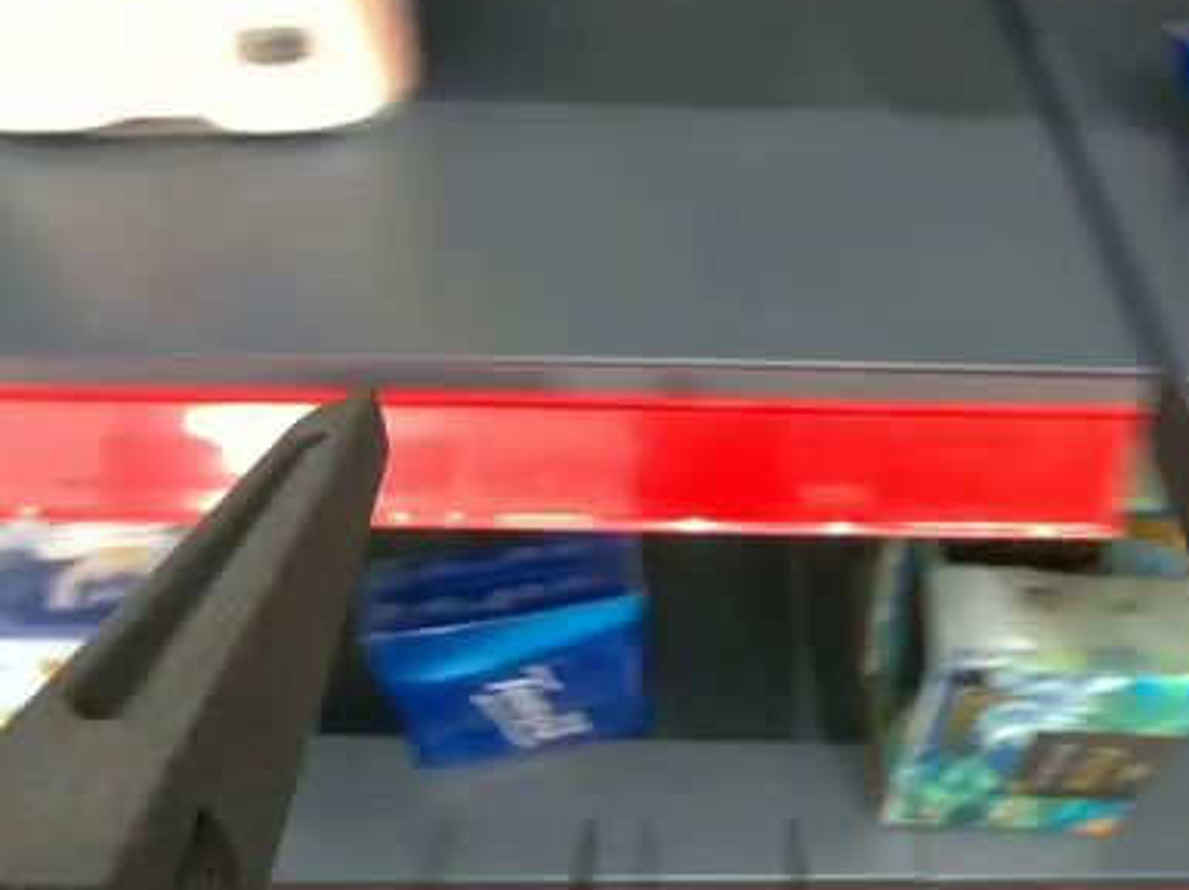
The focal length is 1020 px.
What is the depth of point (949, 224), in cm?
32.3
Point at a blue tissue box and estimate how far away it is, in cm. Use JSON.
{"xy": [501, 628], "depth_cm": 53.9}
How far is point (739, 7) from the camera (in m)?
0.42
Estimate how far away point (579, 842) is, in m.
0.61
